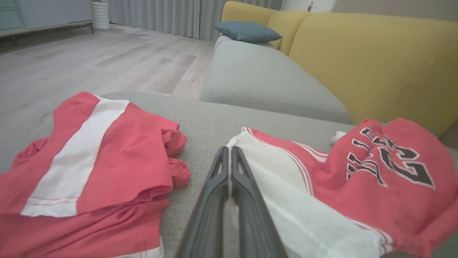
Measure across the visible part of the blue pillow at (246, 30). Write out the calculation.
Real size ≈ 62.9 cm
Edges: (215, 25), (281, 37)
Size in the image = √((281 - 215)² + (37 - 25)²) = 67 px
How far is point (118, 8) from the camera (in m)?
2.988
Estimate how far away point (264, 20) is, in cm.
238.8
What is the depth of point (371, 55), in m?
0.634
